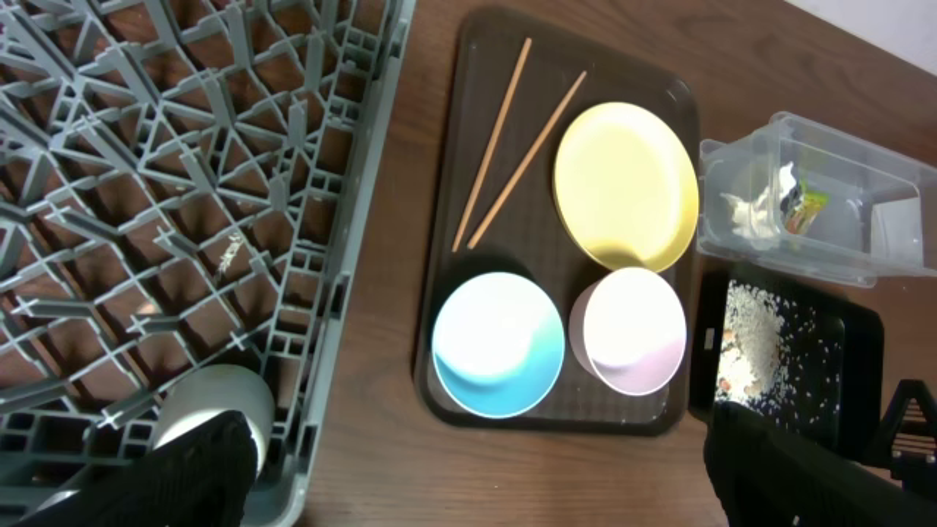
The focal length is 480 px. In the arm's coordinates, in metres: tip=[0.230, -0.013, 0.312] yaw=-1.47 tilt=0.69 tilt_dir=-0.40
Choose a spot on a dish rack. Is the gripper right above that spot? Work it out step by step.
Dish rack: at (196, 110)
Where the gripper would land: (337, 361)
Error right in the image ≈ -0.107 m
Error up in the image ≈ 0.188 m
Image right, in the arm's axes = (cos(yaw), sin(yaw)) = (cos(-1.47), sin(-1.47)) = (0.101, -0.995)
Image up, in the arm's axes = (-sin(yaw), cos(yaw)) = (0.995, 0.101)
Move = error right * image right + error up * image up = -0.107 * (0.101, -0.995) + 0.188 * (0.995, 0.101) = (0.176, 0.125) m
Target = tip + move = (0.230, -0.013) + (0.176, 0.125) = (0.406, 0.112) m
Length of the move = sqrt(0.176^2 + 0.125^2) = 0.216 m
Lined up (within 0.02 m)? 0.216 >= 0.02, so no
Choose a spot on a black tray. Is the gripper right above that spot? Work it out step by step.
Black tray: at (524, 248)
Where the gripper would land: (337, 361)
Error right in the image ≈ 0.184 m
Error up in the image ≈ 0.101 m
Image right, in the arm's axes = (cos(yaw), sin(yaw)) = (cos(-1.47), sin(-1.47)) = (0.101, -0.995)
Image up, in the arm's axes = (-sin(yaw), cos(yaw)) = (0.995, 0.101)
Move = error right * image right + error up * image up = 0.184 * (0.101, -0.995) + 0.101 * (0.995, 0.101) = (0.119, -0.173) m
Target = tip + move = (0.230, -0.013) + (0.119, -0.173) = (0.349, -0.186) m
Length of the move = sqrt(0.119^2 + (-0.173)^2) = 0.210 m
Lined up (within 0.02 m)? 0.210 >= 0.02, so no
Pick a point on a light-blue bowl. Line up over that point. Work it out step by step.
Light-blue bowl: at (499, 338)
Where the gripper would land: (337, 361)
Error right in the image ≈ 0.156 m
Error up in the image ≈ 0.012 m
Image right, in the arm's axes = (cos(yaw), sin(yaw)) = (cos(-1.47), sin(-1.47)) = (0.101, -0.995)
Image up, in the arm's axes = (-sin(yaw), cos(yaw)) = (0.995, 0.101)
Move = error right * image right + error up * image up = 0.156 * (0.101, -0.995) + 0.012 * (0.995, 0.101) = (0.028, -0.154) m
Target = tip + move = (0.230, -0.013) + (0.028, -0.154) = (0.258, -0.167) m
Length of the move = sqrt(0.028^2 + (-0.154)^2) = 0.157 m
Already lined up (within 0.02 m)? 0.157 >= 0.02, so no
